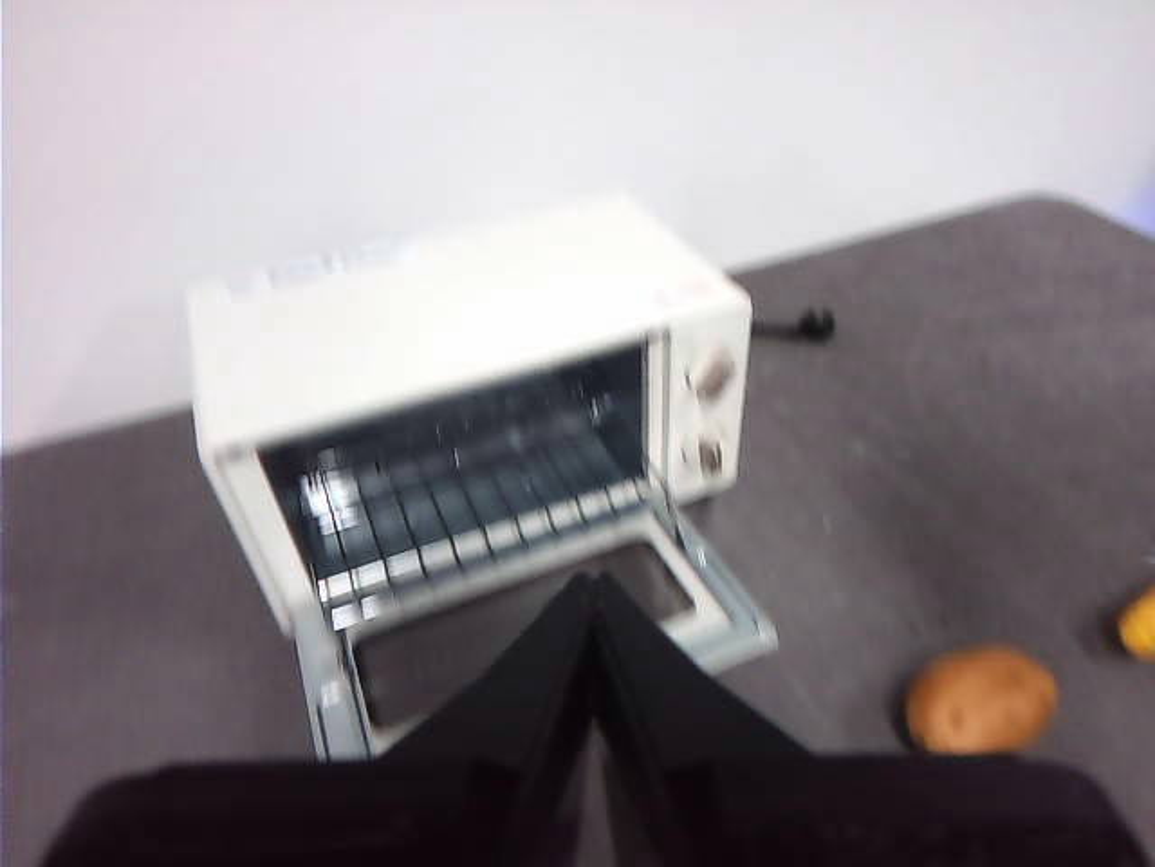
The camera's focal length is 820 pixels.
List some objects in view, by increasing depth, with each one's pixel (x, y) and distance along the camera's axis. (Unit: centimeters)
1. brown potato: [982, 698]; 48.2 cm
2. white toaster oven: [408, 450]; 69.3 cm

